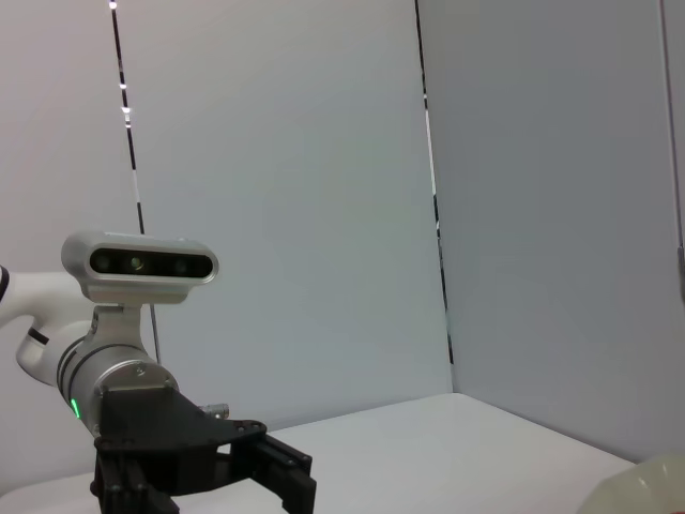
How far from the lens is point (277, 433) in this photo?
84.8cm

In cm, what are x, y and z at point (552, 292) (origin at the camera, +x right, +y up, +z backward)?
(22.3, -3.8, -71.7)

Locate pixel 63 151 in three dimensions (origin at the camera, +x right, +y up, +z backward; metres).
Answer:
(-0.344, 0.129, -0.786)

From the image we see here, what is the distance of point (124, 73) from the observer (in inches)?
31.48

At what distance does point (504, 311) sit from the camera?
0.805 m

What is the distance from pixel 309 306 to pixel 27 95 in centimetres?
42.9

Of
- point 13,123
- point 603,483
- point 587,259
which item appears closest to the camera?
point 603,483

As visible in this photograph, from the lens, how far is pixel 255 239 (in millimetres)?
861

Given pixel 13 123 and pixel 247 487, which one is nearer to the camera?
pixel 247 487

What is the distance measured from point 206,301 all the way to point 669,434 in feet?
1.805

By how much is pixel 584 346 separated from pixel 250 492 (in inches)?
14.83

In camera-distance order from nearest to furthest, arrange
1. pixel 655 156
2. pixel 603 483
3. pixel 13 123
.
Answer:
pixel 603 483
pixel 655 156
pixel 13 123

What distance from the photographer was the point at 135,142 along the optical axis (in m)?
0.811

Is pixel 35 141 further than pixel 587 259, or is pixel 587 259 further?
pixel 35 141

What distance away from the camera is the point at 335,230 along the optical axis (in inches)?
35.06

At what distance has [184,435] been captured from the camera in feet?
0.988

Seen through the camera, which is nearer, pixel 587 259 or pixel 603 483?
pixel 603 483

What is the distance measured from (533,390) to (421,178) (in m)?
0.329

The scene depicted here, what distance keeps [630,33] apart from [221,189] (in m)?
0.506

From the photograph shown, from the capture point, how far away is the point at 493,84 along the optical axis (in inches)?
30.02

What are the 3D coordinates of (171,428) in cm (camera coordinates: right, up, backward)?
(-8.4, -8.1, -30.9)

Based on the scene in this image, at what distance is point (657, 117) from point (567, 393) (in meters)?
0.312

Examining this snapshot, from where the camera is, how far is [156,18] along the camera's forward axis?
807 millimetres
